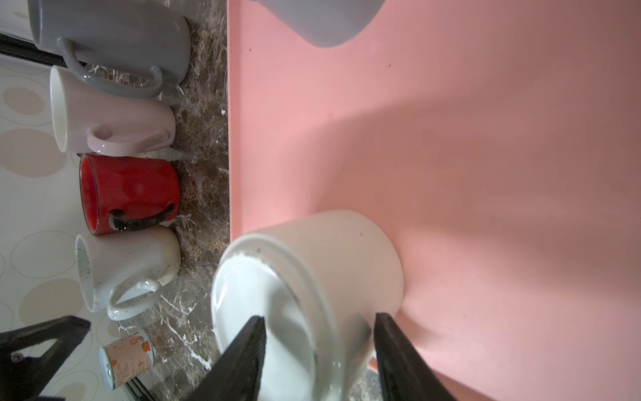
**Suppose a sheet of paper hides the photo's left half. Would most of the red mug at (128, 190) be hidden?**
yes

**If I flick the speckled mug at (128, 267) sideways toward whichever left-or-right border of the image is closest, does it go left or right?**
left

**If you guide a person facing the camera toward the speckled mug at (128, 267) by clock directions, with 12 straight ahead, is it closer to 3 o'clock or 9 o'clock?**
3 o'clock

